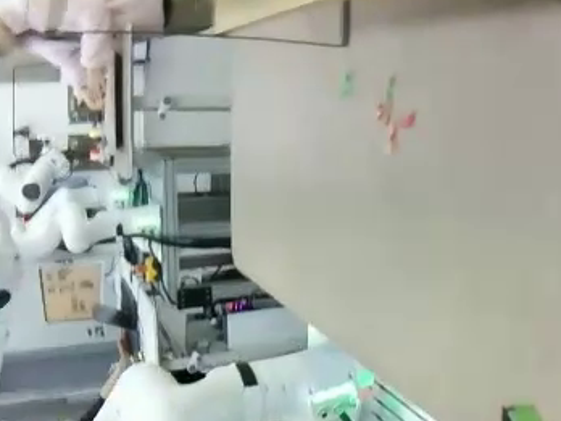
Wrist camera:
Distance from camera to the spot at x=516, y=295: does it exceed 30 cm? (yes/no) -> yes
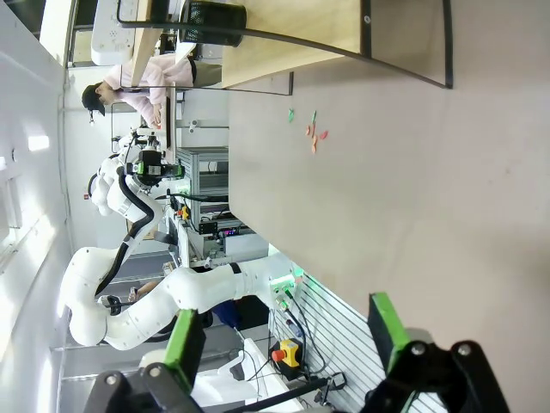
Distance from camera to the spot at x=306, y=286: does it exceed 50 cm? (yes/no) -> yes
